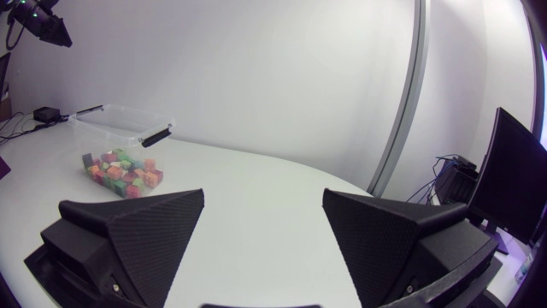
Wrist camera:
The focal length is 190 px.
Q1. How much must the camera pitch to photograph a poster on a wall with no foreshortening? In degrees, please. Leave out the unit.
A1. 22

